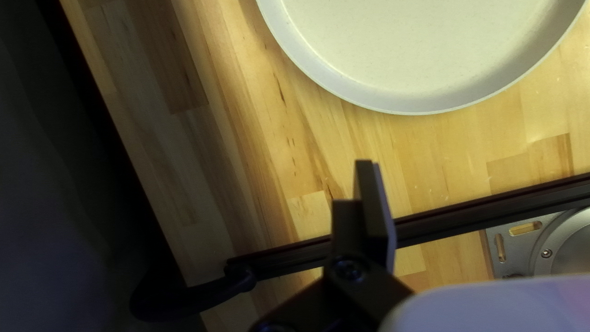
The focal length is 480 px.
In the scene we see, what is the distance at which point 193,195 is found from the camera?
16.90 inches

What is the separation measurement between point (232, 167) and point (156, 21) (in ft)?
0.425

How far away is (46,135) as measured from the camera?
18.02 inches

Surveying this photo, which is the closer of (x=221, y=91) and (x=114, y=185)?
(x=221, y=91)

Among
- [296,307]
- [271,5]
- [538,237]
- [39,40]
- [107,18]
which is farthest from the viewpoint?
[39,40]

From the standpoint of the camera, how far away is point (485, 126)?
389mm

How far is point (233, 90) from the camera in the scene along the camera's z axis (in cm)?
39.6

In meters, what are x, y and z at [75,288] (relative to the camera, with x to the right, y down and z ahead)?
(-0.191, 0.108, 0.426)

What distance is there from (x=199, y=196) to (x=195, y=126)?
0.064 m

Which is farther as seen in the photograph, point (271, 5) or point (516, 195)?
point (516, 195)

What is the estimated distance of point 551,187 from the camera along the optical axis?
0.399 metres

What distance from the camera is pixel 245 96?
0.397 metres

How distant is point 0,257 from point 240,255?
188mm

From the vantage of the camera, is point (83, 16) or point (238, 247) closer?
point (83, 16)

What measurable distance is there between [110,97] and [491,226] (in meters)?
0.341

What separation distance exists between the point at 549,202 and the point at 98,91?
0.397 m

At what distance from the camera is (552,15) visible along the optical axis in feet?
1.163

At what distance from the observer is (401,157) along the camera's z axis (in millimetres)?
403

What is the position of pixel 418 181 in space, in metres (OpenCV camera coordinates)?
(0.106, 0.013, 0.409)

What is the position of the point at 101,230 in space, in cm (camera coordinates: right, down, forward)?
(-18.9, 6.4, 47.8)

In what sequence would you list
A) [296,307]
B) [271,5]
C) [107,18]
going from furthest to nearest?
1. [107,18]
2. [271,5]
3. [296,307]

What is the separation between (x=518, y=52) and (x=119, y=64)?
12.31 inches

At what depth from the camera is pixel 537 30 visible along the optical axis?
1.180 ft
